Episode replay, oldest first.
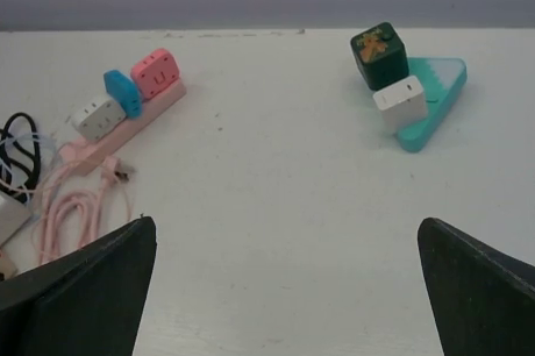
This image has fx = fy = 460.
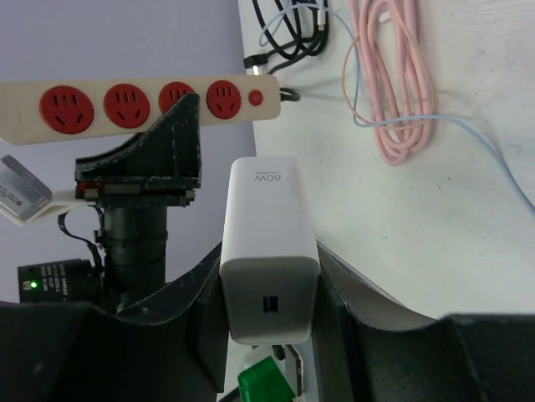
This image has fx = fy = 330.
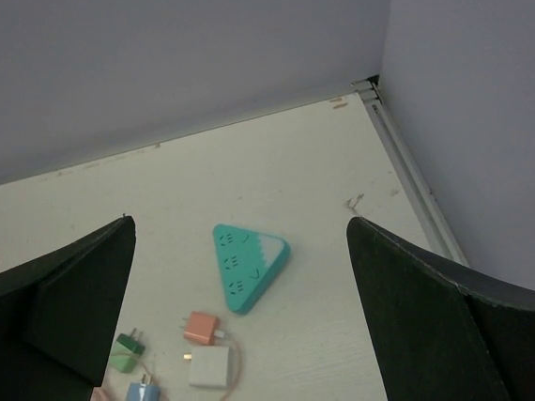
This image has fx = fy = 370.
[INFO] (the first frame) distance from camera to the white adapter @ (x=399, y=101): 53 centimetres
